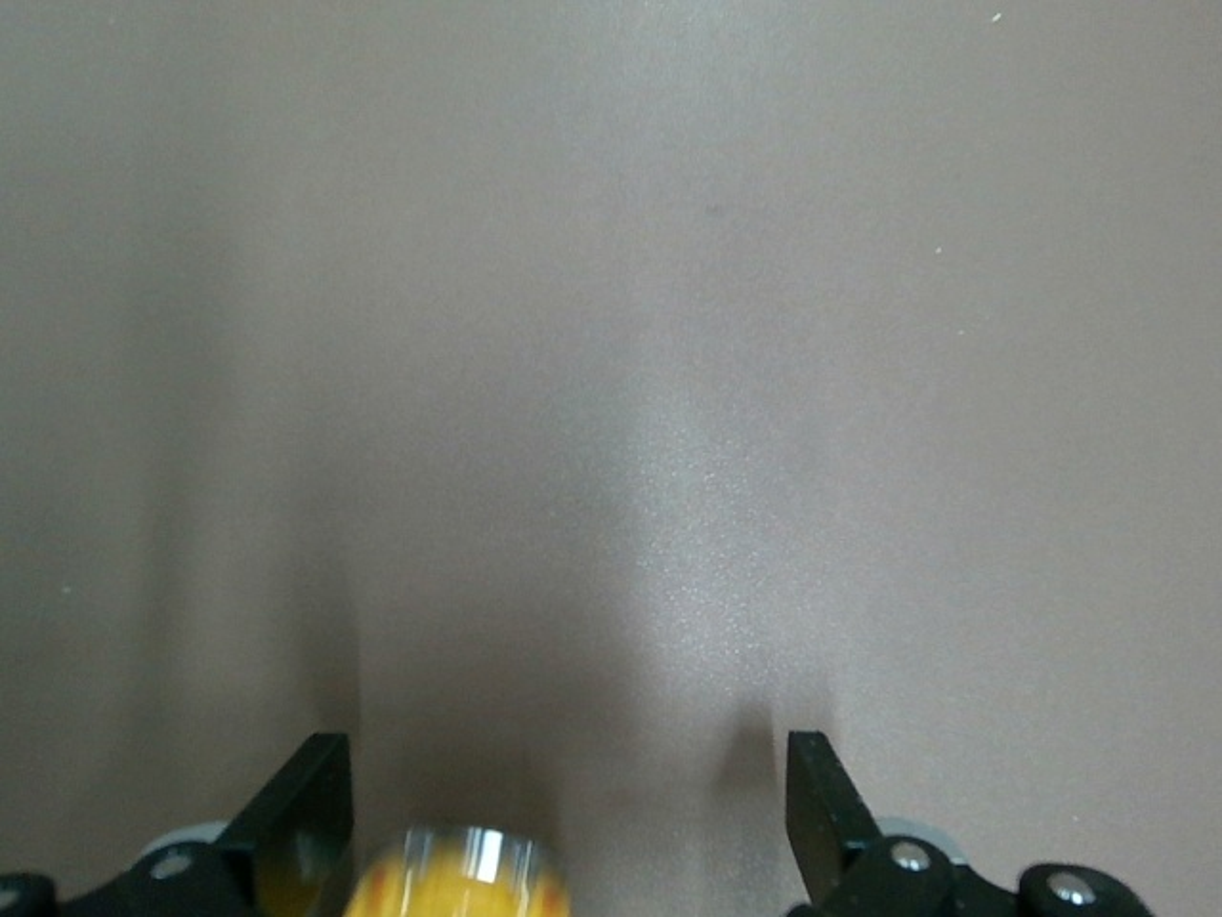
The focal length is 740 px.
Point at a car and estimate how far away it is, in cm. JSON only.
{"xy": [459, 875], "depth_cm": 13.4}
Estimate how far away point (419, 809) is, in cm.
14.8
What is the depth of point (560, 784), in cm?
14.9
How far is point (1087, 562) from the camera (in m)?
0.160
